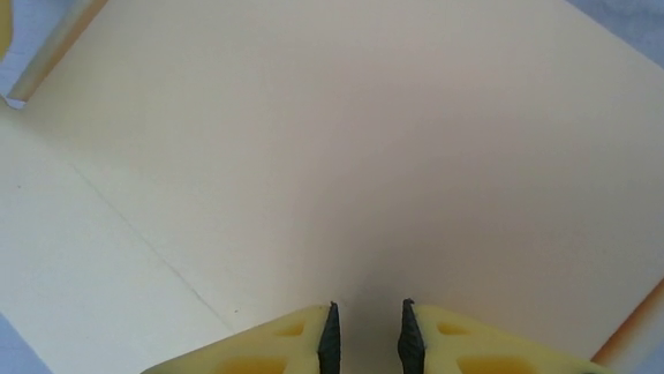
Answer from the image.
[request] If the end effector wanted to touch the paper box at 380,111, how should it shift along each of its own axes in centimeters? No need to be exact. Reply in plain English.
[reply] 0cm to the right, 2cm up and 6cm forward to reach the paper box at 380,111.
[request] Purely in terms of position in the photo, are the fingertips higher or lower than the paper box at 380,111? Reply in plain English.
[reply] In the photo, the fingertips appear lower than the paper box at 380,111.
